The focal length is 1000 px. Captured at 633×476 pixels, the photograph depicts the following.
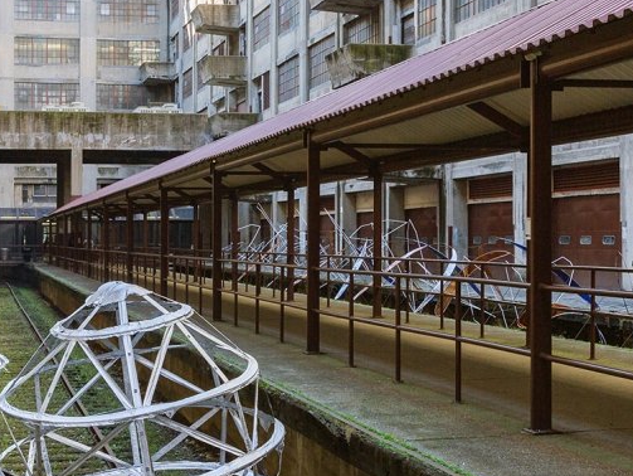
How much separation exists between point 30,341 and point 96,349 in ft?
16.1

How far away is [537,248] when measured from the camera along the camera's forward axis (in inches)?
292

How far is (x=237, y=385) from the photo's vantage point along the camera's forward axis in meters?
5.54

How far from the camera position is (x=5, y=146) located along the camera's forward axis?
40.8 meters

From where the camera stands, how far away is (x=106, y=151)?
42660 millimetres

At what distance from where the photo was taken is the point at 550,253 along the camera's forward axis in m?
7.31

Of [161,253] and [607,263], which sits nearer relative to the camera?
[161,253]

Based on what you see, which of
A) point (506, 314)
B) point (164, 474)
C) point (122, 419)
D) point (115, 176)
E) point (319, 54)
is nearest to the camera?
point (122, 419)

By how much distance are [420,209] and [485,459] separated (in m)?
26.0

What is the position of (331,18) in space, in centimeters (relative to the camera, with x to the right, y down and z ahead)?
(53, -846, 3828)

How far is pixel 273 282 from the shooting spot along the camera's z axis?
23.3m

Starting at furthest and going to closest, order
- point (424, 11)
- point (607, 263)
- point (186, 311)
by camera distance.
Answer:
1. point (424, 11)
2. point (607, 263)
3. point (186, 311)

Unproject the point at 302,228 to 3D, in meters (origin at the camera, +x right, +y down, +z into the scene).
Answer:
(-0.74, -0.47, 47.79)

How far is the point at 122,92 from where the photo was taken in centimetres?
6592

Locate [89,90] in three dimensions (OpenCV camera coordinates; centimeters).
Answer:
(-1509, -984, 6475)

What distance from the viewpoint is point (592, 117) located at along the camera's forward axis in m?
10.2

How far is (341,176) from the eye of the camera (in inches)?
721

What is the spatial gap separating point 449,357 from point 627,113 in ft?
11.5

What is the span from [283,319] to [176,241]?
50.3m

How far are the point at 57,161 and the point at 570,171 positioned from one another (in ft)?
87.9

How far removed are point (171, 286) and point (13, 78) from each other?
4813cm

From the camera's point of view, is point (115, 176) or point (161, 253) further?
point (115, 176)

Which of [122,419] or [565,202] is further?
[565,202]
